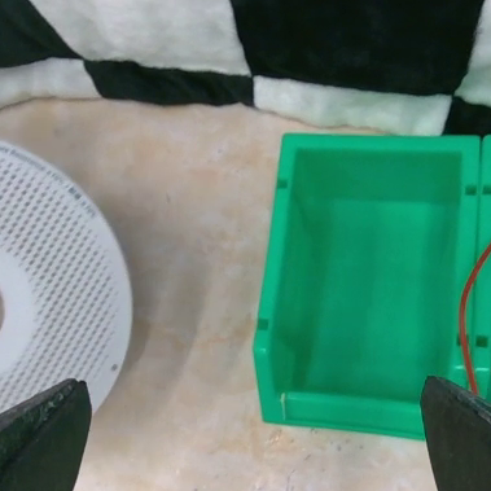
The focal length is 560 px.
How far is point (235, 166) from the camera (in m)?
0.446
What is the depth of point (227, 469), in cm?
39.3
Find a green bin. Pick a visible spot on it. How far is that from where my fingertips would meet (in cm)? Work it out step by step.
Where the fingertips would meet: at (254, 388), depth ≈ 14.9 cm
Green bin: at (368, 411), depth ≈ 34.3 cm
Forward = object depth - fingertip depth = 34.3 - 14.9 = 19.4 cm
Right of the fingertips ≈ 6.4 cm
Down from the fingertips ≈ 4.1 cm
Straight-line distance = √(forward² + right² + down²) = √(19.4² + 6.4² + 4.1²) = 20.8 cm
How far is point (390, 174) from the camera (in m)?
0.369
